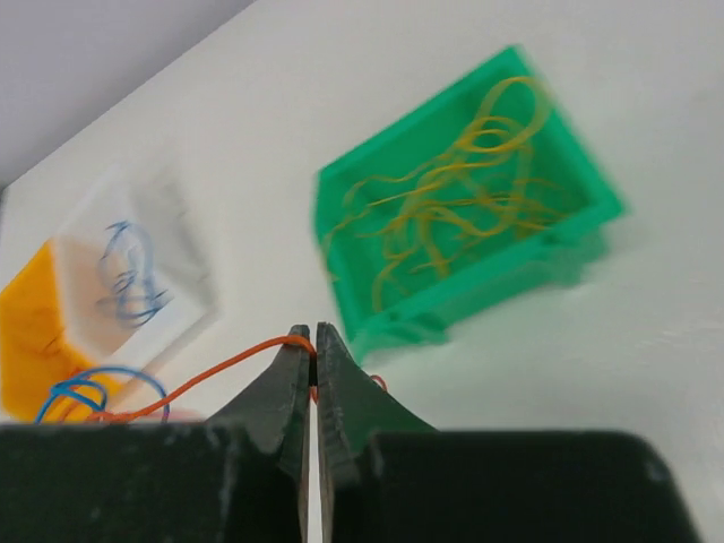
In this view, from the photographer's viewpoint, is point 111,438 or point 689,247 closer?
point 111,438

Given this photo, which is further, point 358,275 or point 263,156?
point 263,156

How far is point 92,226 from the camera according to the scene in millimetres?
496

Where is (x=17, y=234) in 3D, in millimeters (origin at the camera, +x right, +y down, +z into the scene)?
(-538, -58, 713)

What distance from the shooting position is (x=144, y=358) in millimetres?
438

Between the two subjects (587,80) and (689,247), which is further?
(587,80)

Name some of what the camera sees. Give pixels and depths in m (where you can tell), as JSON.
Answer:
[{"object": "green bin", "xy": [484, 277], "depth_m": 0.253}, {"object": "red cable", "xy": [210, 371]}]

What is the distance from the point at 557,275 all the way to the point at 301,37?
0.369 m

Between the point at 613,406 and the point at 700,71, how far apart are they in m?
0.204

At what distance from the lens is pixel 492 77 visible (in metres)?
0.281

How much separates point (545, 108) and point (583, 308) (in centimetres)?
11.9

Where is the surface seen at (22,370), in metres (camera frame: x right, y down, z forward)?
(-0.363, 0.106, 0.486)

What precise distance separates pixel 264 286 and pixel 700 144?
32.2cm

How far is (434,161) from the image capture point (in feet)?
1.078

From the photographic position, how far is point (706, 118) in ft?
0.978

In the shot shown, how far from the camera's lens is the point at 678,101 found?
308mm

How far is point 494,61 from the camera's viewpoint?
0.283m

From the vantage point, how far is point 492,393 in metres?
0.311
